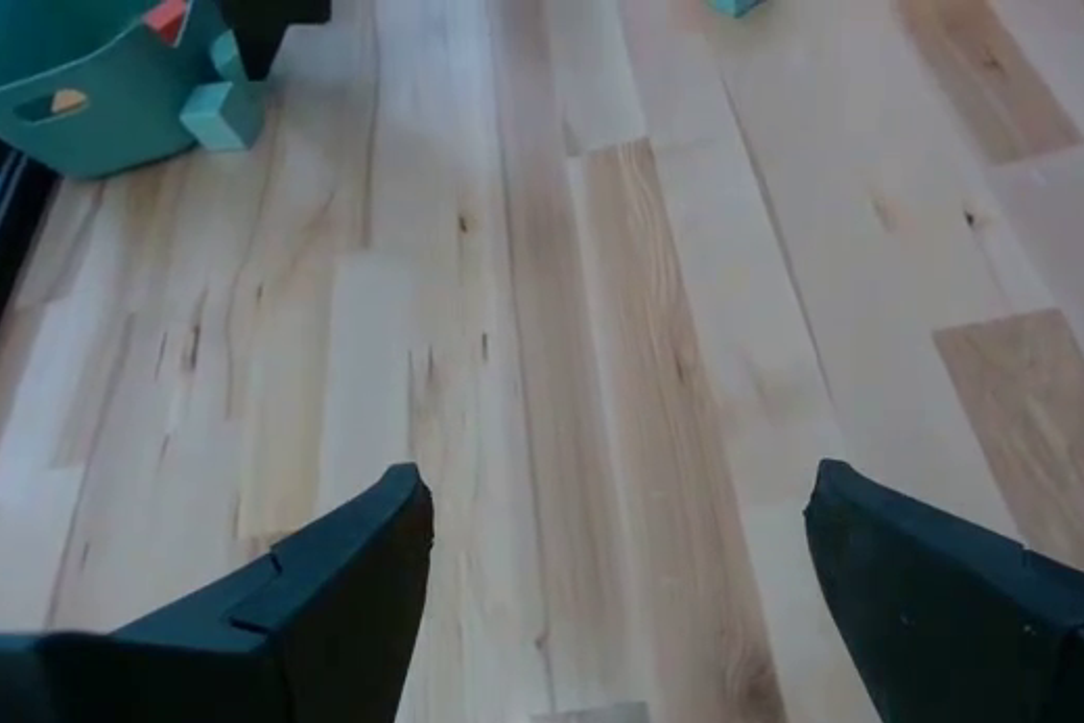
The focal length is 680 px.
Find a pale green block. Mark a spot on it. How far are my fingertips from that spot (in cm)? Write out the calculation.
Where the fingertips would meet: pixel (617, 501), depth ≈ 11.0 cm
Pale green block: pixel (222, 111), depth ≈ 41.1 cm
Ahead = object depth − fingertip depth = 41.1 − 11.0 = 30.1 cm
Right of the fingertips ≈ -21.4 cm
Down from the fingertips ≈ -18.5 cm
Straight-line distance = √(ahead² + right² + down²) = √(30.1² + (-21.4)² + (-18.5)²) = 41.3 cm
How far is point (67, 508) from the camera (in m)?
0.321
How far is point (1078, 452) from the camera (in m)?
0.229
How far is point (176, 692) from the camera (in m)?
0.046
